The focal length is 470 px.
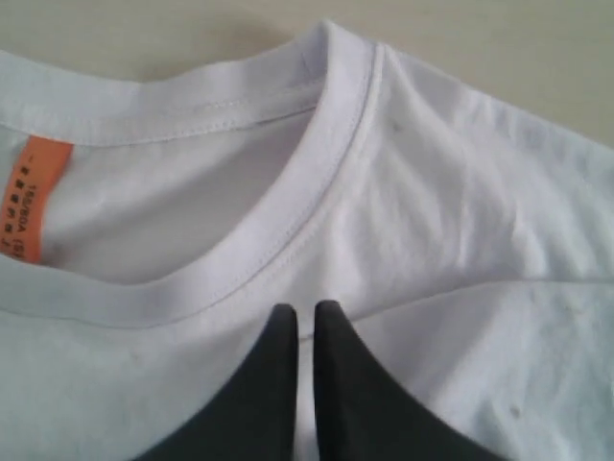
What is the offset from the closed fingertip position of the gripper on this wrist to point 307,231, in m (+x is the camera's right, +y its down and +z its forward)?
(-0.001, -0.027, 0.028)

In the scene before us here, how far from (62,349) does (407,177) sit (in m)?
0.12

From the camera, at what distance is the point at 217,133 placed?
0.15m

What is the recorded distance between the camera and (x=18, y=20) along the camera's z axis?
167 mm

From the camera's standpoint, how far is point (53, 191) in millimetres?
151

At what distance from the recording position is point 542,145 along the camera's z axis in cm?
16.1

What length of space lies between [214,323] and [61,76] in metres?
0.10

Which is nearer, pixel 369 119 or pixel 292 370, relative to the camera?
pixel 292 370

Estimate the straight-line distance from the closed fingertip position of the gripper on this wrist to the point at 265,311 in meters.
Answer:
0.03

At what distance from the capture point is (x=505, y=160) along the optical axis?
0.16m

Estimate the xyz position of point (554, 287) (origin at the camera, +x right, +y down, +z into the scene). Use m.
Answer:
(0.077, 0.023, 0.148)

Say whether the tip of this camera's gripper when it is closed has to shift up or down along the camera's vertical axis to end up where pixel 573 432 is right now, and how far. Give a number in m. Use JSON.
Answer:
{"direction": "down", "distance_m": 0.033}

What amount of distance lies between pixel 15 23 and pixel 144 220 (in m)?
0.09

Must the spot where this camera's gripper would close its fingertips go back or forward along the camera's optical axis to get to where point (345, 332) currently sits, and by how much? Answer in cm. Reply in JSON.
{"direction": "back", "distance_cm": 2.1}

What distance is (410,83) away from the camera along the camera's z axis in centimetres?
15.8

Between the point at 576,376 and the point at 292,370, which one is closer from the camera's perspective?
the point at 292,370

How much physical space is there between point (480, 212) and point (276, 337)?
0.280 feet

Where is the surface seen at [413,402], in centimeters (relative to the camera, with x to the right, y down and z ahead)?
(1.7, 3.0, 7.4)

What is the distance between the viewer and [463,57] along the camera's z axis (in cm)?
17.1

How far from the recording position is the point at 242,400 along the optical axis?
75mm

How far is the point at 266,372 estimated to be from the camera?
8.4cm

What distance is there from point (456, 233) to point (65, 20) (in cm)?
15.2

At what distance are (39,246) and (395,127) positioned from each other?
0.12 meters

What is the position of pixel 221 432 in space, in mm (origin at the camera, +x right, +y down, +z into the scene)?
(-12, 30, 66)

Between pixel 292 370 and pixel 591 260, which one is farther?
pixel 591 260
